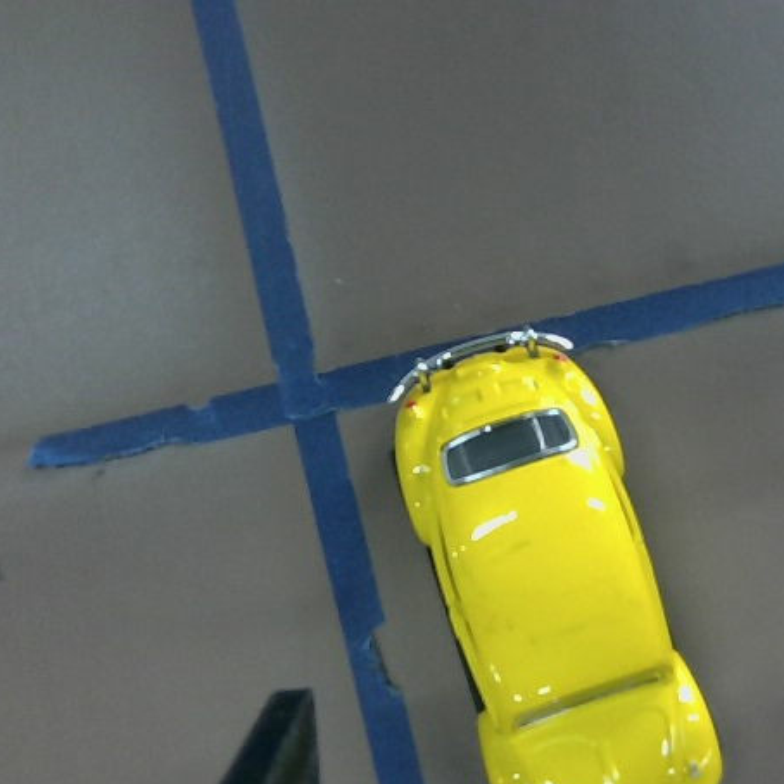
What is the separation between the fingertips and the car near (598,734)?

0.4 in

